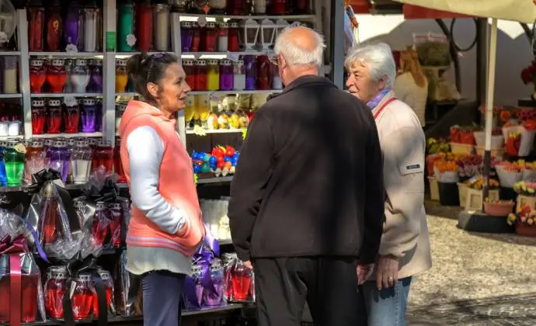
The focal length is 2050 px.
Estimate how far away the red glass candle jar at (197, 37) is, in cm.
1253.1
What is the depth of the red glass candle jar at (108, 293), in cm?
1157.8
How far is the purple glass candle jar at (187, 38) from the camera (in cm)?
1247.7
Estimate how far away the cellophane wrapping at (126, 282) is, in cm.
1164.8
